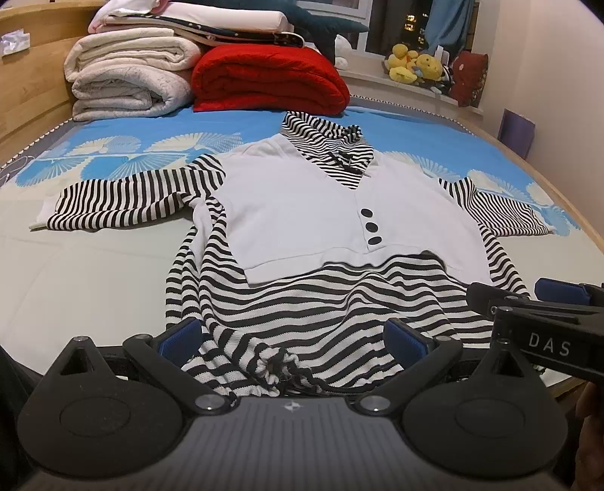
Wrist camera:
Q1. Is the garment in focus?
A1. Yes, the garment is clear enough to make out its individual stripes and buttons.

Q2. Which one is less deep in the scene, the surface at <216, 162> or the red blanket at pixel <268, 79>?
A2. The surface at <216, 162>

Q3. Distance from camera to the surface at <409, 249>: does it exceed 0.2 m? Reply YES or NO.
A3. YES

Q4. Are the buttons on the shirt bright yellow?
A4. No, the buttons on the shirt are dark.

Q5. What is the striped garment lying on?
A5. It is lying on a bed covered with a pale and blue sheet.

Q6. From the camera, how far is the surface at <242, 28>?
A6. Approximately 0.78 m

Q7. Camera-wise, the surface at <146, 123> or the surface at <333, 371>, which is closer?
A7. The surface at <333, 371>

